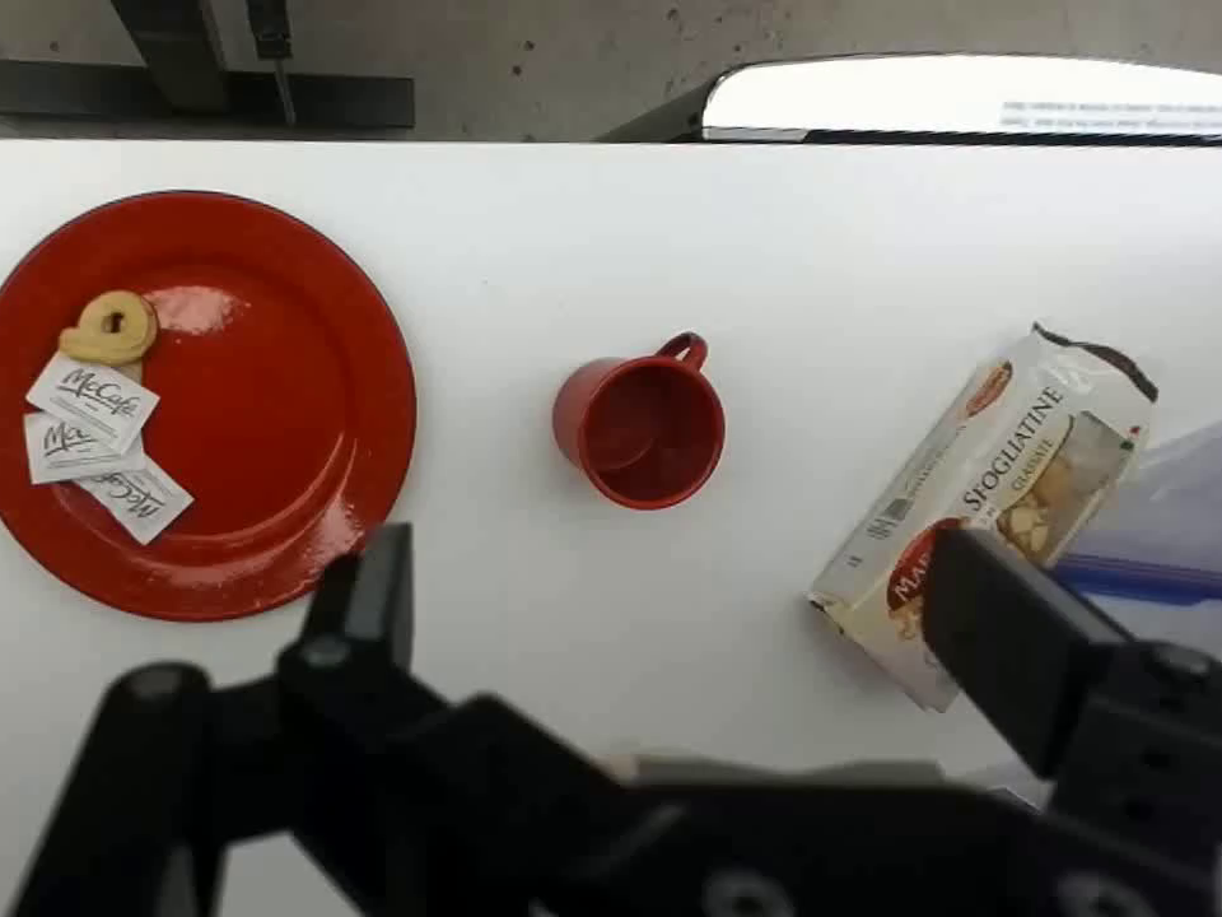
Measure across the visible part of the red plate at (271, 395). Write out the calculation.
Real size ≈ 25.9 cm
Edge pixels: (28, 552), (346, 254)
Apparent size = √((346 - 28)² + (552 - 254)²) = 436 px
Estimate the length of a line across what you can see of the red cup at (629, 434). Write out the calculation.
Real size ≈ 10.1 cm
Edge pixels: (565, 454), (722, 406)
Apparent size = √((722 - 565)² + (454 - 406)²) = 164 px
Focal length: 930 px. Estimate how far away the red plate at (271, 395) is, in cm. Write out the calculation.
Depth = focal length × real size / apparent size = 930 × 25.9 / 436 = 55.2 cm
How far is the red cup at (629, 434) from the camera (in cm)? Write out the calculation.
Depth = focal length × real size / apparent size = 930 × 10.1 / 164 = 57.3 cm
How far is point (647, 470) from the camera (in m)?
0.612
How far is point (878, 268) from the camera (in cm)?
64.8
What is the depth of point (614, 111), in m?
1.551
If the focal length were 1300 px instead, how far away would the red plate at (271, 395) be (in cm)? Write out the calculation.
Depth = focal length × real size / apparent size = 1300 × 25.9 / 436 = 77.2 cm
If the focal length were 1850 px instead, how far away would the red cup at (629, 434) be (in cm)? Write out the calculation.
Depth = focal length × real size / apparent size = 1850 × 10.1 / 164 = 113.9 cm
